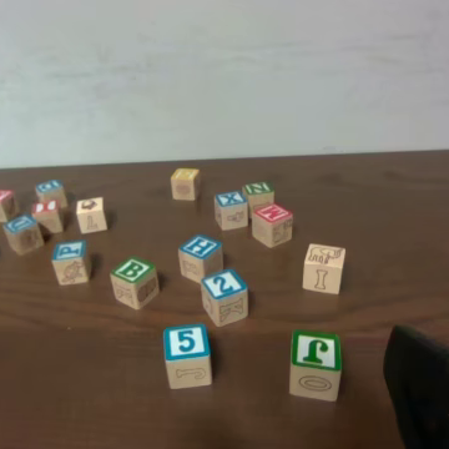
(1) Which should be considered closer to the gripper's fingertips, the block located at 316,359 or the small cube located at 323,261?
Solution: The block.
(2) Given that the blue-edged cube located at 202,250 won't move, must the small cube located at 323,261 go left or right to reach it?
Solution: Left.
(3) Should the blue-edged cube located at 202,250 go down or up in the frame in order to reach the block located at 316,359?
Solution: Down.
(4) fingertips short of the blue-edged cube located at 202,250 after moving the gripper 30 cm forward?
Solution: No.
